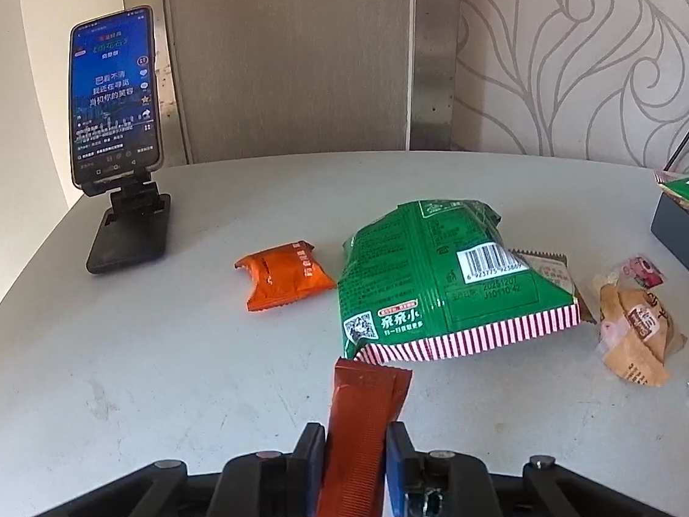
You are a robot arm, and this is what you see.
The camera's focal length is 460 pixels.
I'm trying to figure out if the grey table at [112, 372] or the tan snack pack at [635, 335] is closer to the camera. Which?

the tan snack pack

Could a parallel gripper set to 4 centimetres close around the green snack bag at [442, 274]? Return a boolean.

false

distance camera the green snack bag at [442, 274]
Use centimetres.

20.7 centimetres

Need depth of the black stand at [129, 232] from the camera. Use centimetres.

34.0 centimetres

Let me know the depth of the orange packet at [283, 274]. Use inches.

10.6 inches

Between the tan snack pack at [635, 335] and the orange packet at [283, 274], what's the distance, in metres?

0.202 metres

